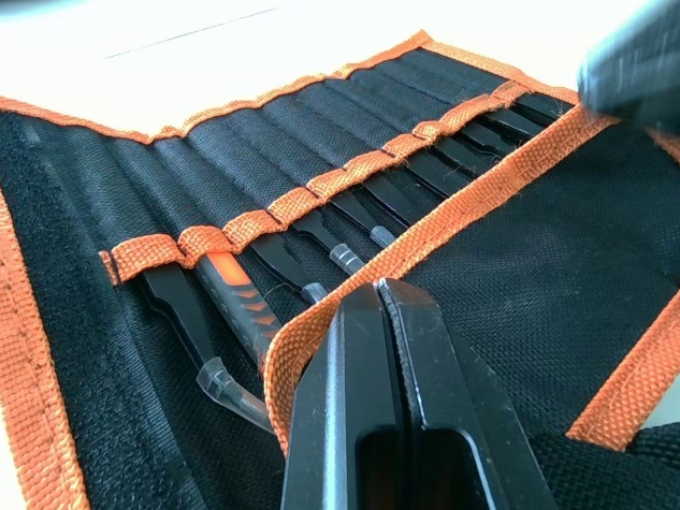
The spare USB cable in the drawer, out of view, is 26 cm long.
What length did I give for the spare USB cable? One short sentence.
The spare USB cable is 26 cm long.
Which is farther from the spot the photo was taken from, point column 385, row 84 or point column 420, row 171? Answer in a sentence.
Looking at point column 385, row 84 and point column 420, row 171, the one further back is point column 385, row 84.
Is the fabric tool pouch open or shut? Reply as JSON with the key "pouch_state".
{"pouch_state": "open"}
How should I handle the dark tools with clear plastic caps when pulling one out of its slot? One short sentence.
Grip it by the exposed part and slide it straight out along its slot, keeping the clear cap on to protect the tip.
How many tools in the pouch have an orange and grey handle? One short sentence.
There is one tool with an orange and grey handle.
